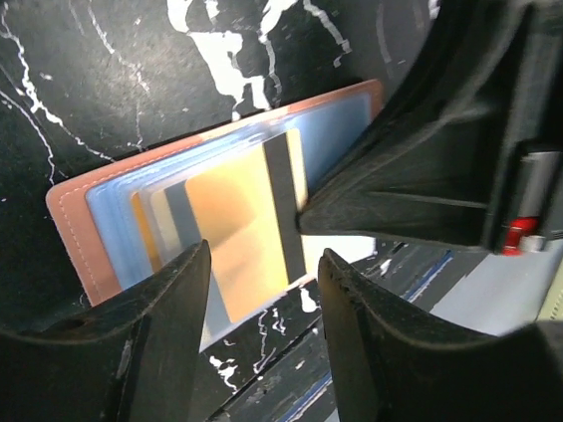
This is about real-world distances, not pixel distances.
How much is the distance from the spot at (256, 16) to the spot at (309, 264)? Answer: 121 millimeters
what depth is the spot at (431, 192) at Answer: 160 millimeters
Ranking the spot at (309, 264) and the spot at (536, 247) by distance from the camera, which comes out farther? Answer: the spot at (309, 264)
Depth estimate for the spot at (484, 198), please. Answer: 152 millimeters
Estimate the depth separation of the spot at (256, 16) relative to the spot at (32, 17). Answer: 43 millimeters
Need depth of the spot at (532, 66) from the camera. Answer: 117 millimeters
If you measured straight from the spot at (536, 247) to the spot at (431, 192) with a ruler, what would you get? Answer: 44 millimeters
